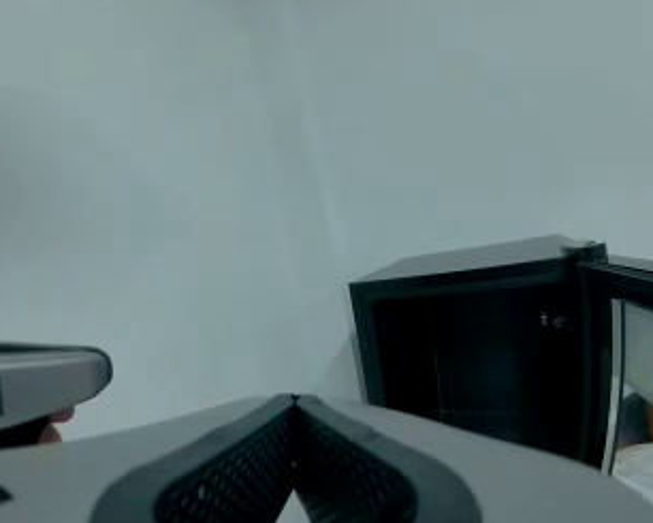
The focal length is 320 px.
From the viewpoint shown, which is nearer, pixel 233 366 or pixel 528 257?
pixel 528 257

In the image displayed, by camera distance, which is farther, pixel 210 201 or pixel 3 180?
pixel 210 201

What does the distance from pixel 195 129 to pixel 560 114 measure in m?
0.867

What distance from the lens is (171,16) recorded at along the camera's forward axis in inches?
26.45

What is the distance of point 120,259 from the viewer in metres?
0.539

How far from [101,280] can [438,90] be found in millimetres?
864

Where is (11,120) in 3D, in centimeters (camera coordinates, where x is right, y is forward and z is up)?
(-52.5, 36.7, 23.2)

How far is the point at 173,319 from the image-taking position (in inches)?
24.65

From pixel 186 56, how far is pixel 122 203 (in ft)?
1.514

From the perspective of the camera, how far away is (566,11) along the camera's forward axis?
53.5 cm

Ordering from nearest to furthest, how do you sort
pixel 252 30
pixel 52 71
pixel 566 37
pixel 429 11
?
pixel 52 71
pixel 566 37
pixel 429 11
pixel 252 30

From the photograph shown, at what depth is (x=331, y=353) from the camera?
36.80 inches

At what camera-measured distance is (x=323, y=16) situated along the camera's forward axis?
836 mm

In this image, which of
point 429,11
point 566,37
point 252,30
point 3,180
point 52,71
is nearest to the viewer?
point 3,180

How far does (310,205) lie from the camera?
2.966ft

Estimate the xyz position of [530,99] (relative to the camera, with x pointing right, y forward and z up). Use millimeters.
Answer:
(477, 632, 366)

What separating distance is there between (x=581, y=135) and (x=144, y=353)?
1028mm

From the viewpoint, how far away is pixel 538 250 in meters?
0.488

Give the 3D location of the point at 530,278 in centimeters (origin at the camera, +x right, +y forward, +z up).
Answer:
(28.2, 41.0, -2.6)

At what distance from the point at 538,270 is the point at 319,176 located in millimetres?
625

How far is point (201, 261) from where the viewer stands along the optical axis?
0.704 meters

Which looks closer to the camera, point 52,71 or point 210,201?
point 52,71

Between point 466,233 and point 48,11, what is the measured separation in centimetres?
105.4
